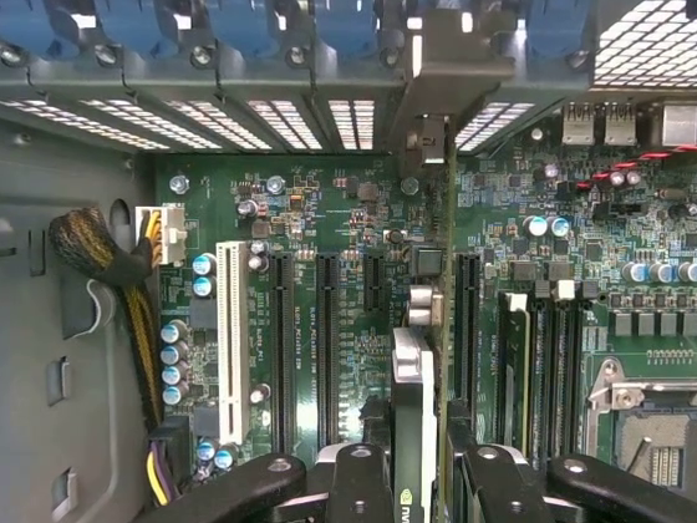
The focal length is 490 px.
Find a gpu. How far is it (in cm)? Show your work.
Position in the image: (413, 445)
Opposite edges: (392, 436), (435, 435)
Span in pixels = sqrt((435 - 392)^2 + (436 - 435)^2) = 43 px
True span: about 1.2 cm
Distance from the camera = focal length * true span / span in pixels = 490 * 1.2 / 43 = 13.7 cm
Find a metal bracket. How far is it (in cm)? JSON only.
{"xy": [430, 84], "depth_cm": 10.5}
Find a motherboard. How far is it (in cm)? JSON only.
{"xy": [339, 196], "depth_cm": 21.7}
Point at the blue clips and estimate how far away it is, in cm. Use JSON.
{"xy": [238, 10], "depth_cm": 9.2}
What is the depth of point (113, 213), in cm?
19.5
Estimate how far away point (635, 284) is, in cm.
22.3
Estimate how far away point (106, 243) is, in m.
0.149
